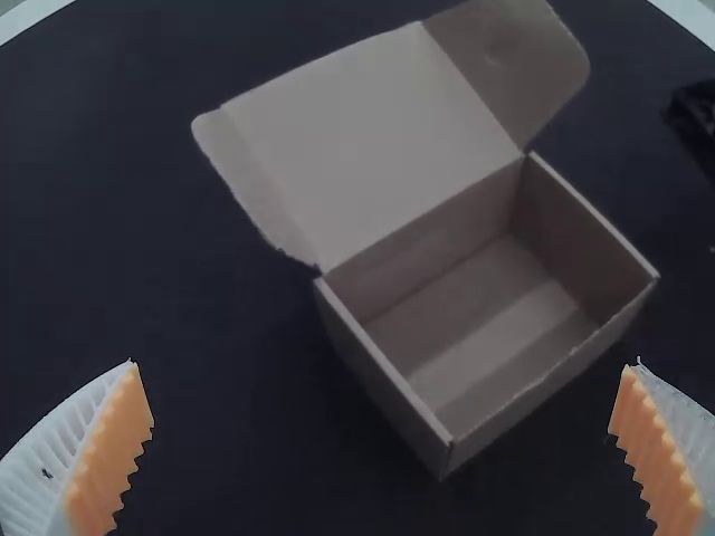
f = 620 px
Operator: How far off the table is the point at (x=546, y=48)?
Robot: 15.9 cm
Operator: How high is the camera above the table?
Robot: 39.1 cm
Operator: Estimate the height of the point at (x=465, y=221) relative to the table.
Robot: 5.2 cm
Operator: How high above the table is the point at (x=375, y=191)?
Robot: 9.9 cm
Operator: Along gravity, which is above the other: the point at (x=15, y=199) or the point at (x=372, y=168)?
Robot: the point at (x=372, y=168)
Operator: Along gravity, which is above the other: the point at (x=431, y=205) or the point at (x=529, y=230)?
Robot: the point at (x=431, y=205)
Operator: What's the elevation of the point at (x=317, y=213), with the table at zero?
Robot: 10.2 cm
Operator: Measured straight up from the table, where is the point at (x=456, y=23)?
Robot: 14.4 cm
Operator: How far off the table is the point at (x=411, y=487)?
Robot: 0.0 cm
